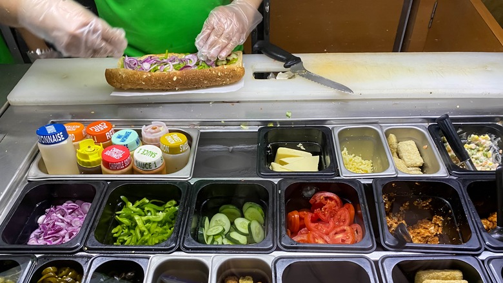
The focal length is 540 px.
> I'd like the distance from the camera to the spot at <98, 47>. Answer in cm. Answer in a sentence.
The camera is separated from the spot at <98, 47> by 102 cm.
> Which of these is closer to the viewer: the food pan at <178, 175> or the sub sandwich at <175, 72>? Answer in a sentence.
Between the sub sandwich at <175, 72> and the food pan at <178, 175>, the nearer to the camera turns out to be the food pan.
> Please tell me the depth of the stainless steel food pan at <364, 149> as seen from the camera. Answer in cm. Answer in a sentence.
The distance from the camera to the stainless steel food pan at <364, 149> is 108 cm.
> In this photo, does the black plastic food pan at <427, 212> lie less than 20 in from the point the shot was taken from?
no
